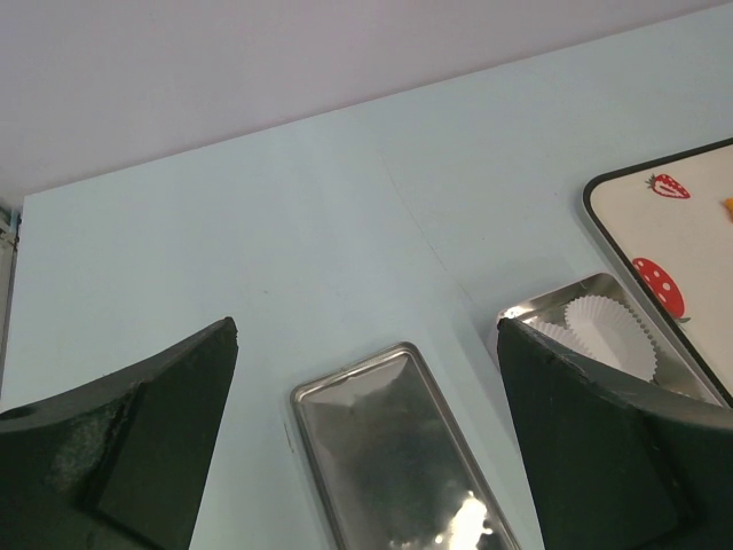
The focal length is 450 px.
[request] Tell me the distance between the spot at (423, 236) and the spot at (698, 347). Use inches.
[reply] Roughly 10.4in.
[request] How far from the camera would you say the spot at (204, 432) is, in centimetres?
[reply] Close to 12.1cm.
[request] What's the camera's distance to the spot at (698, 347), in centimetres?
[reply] It's 38.4cm away.
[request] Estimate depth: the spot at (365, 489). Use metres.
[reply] Somewhere near 0.343m.
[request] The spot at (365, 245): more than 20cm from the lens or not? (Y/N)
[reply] Y
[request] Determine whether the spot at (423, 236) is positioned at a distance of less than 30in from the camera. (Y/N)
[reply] Y
